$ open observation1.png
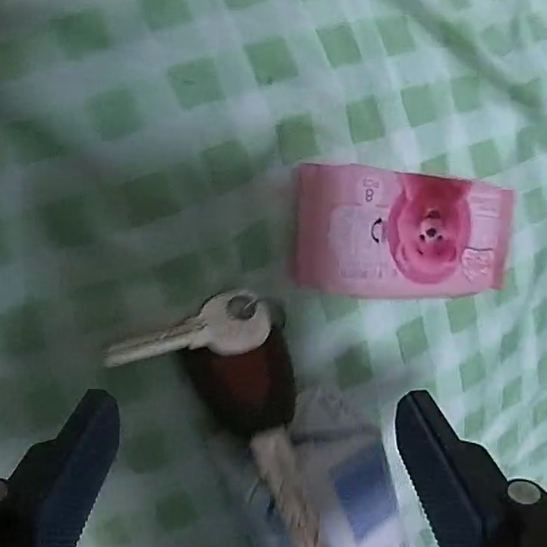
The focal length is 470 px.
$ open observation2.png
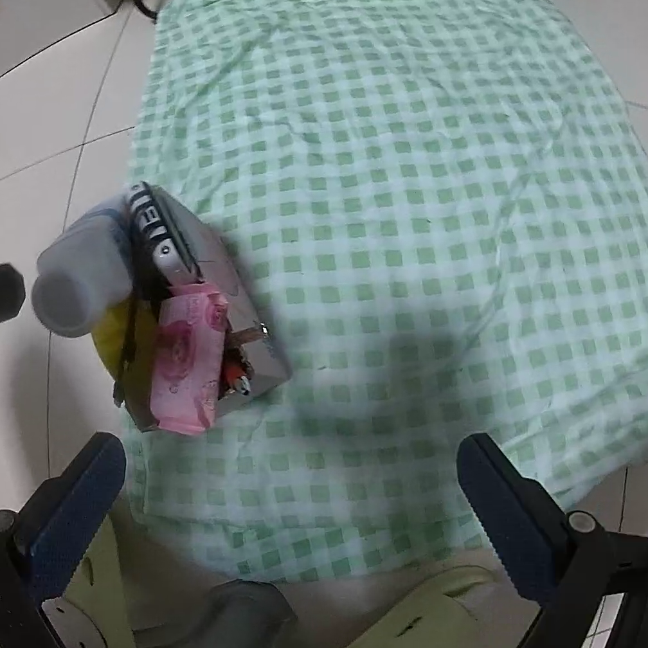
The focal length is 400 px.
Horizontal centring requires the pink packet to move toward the right.
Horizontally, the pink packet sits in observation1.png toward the right.
